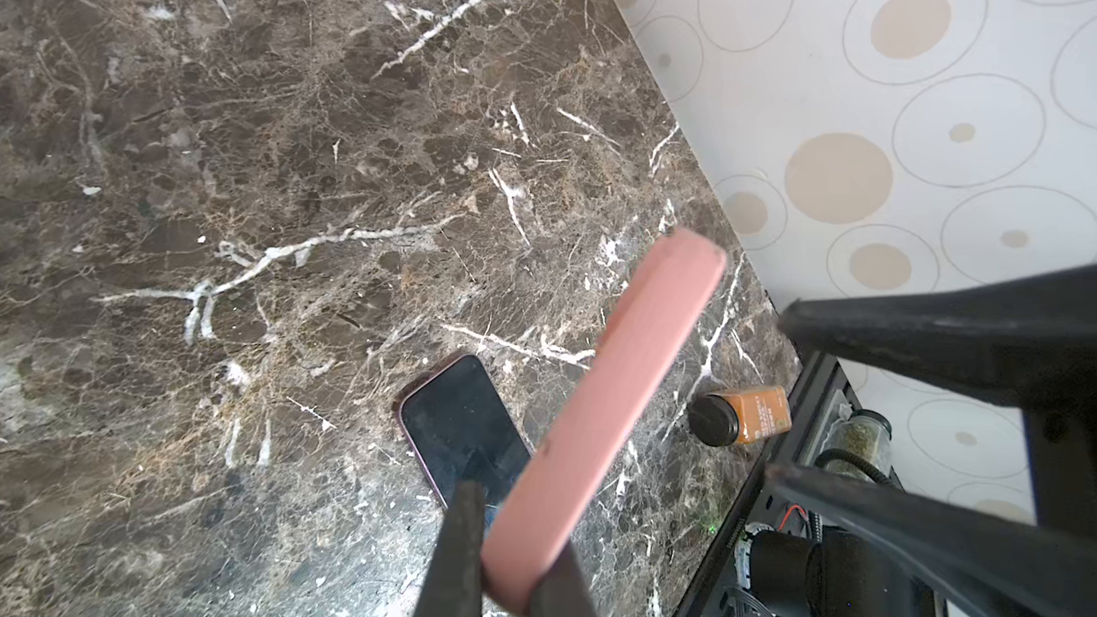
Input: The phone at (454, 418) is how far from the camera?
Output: 31.2 centimetres
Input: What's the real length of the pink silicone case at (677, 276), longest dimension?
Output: 6.6 centimetres
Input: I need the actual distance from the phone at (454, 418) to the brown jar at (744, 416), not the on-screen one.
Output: 28.0 centimetres
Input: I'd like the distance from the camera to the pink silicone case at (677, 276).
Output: 8.1 centimetres
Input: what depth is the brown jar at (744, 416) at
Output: 41.6 centimetres
